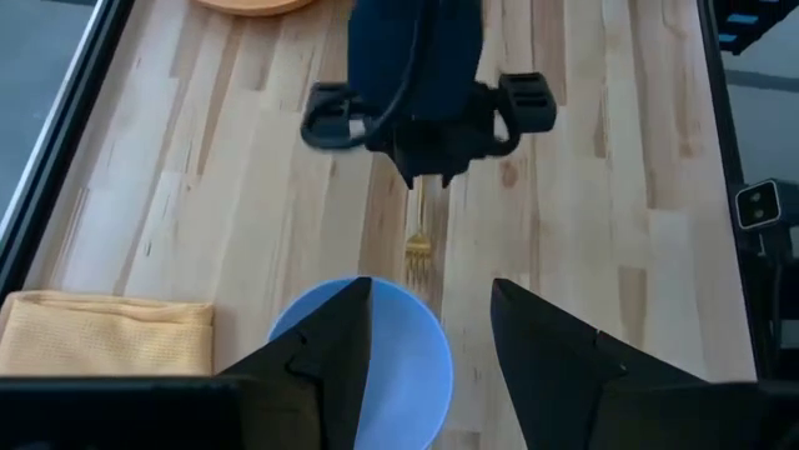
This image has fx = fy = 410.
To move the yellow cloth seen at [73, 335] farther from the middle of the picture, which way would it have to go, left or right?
left
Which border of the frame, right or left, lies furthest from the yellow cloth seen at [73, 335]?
right
